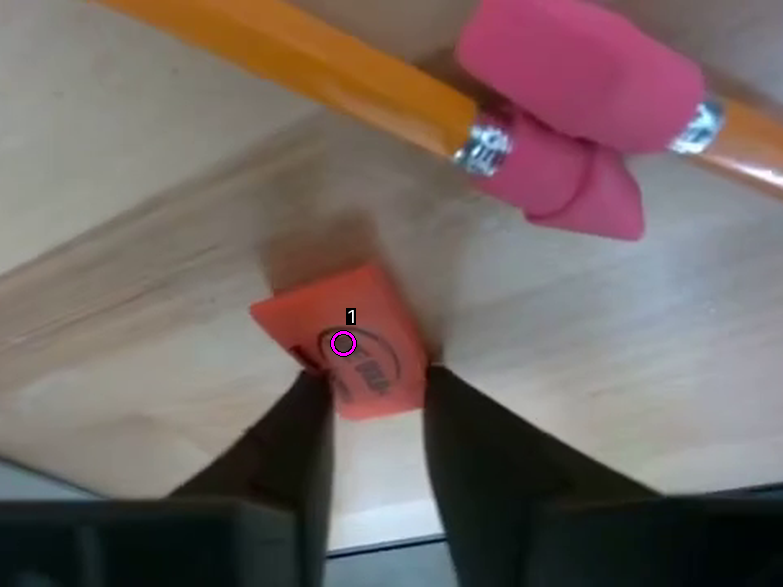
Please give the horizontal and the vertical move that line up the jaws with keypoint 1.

Left: 0.8 centimetres and up: 1.7 centimetres

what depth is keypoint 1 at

9.1 centimetres

